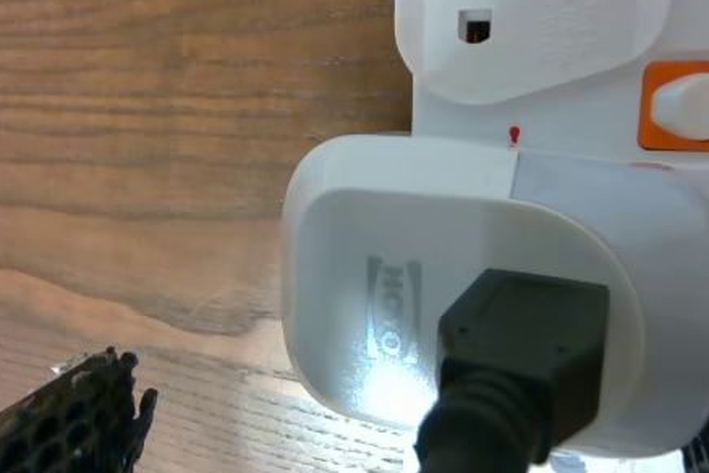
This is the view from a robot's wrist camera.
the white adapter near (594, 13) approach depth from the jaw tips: 2 cm
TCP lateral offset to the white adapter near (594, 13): 4 cm to the right
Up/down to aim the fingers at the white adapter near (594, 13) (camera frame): up
